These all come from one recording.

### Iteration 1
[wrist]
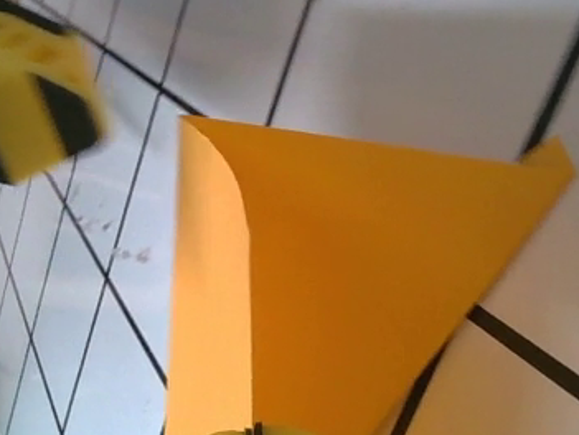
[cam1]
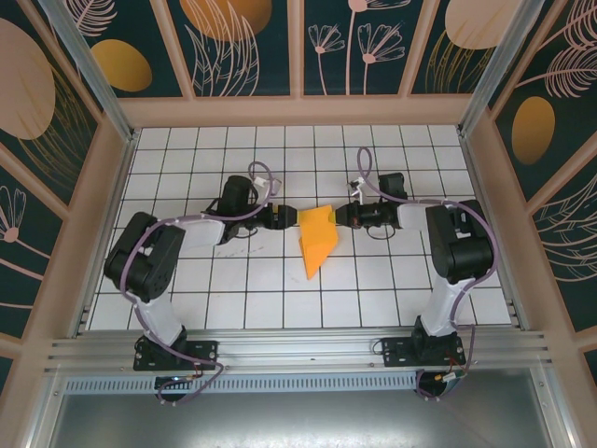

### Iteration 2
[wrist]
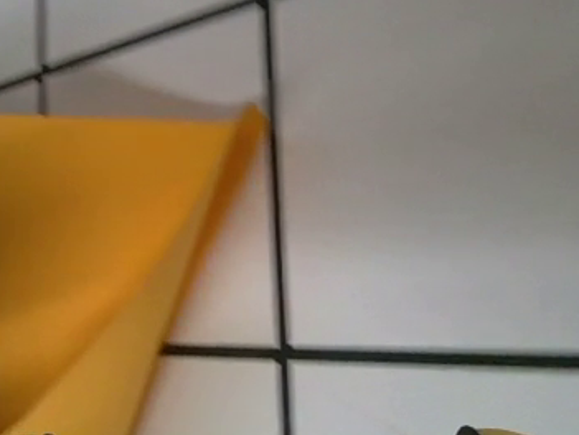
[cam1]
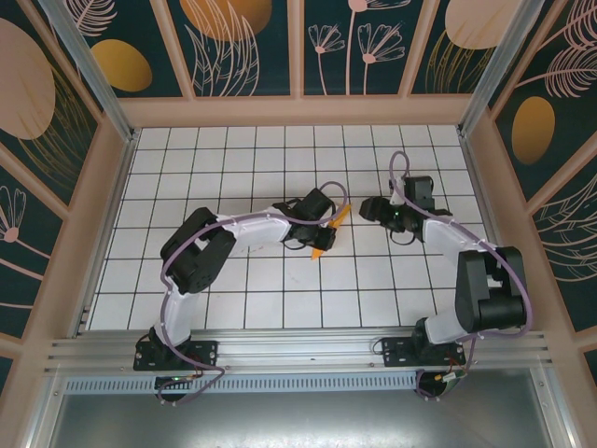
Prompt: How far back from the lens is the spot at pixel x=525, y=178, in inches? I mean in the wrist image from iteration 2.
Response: Seen from the camera, the spot at pixel x=525, y=178 lies at a depth of 5.8 inches.

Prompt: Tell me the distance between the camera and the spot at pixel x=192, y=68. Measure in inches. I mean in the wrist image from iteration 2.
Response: The spot at pixel x=192, y=68 sits 7.8 inches from the camera.

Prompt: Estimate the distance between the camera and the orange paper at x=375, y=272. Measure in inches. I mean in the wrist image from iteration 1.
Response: The estimated depth of the orange paper at x=375, y=272 from the camera is 5.0 inches.

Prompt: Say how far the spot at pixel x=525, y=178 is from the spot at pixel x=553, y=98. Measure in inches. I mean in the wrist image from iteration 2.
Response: The distance of the spot at pixel x=525, y=178 from the spot at pixel x=553, y=98 is about 0.7 inches.

